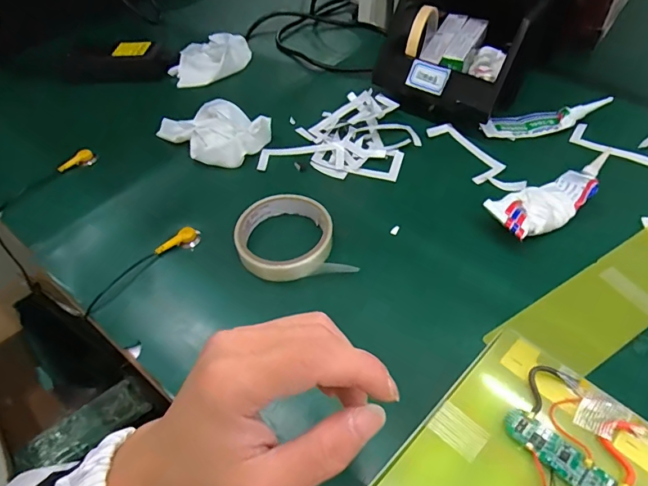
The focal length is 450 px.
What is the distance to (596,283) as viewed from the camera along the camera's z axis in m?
0.387

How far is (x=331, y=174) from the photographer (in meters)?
0.494

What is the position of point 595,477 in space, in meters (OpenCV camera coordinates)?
(0.140, 0.120, 0.225)

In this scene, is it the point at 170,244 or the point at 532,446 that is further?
the point at 170,244

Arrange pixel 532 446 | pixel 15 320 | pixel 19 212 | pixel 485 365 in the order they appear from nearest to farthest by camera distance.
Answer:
pixel 532 446 < pixel 485 365 < pixel 19 212 < pixel 15 320

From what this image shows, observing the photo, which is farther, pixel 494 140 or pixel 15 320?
pixel 15 320

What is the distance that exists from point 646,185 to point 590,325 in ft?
0.653

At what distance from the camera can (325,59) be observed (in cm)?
67.3

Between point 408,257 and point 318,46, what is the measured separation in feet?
1.420

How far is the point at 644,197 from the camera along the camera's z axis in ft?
1.470

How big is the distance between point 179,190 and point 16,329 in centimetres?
75.6

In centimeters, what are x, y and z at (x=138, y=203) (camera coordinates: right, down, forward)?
(-19.2, -4.1, 46.8)

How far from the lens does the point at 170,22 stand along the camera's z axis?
0.817m

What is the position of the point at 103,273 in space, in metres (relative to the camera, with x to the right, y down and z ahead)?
(-0.202, 0.028, 0.416)

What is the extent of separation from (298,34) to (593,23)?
428 millimetres

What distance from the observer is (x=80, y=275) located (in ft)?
1.355

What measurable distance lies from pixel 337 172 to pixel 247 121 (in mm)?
130

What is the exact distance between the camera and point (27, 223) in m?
0.486

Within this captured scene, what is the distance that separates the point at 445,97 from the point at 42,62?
2.092 ft

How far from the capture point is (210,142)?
50.7cm

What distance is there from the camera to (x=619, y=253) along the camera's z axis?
0.406m

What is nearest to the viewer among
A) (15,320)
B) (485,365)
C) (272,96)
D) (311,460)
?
(311,460)
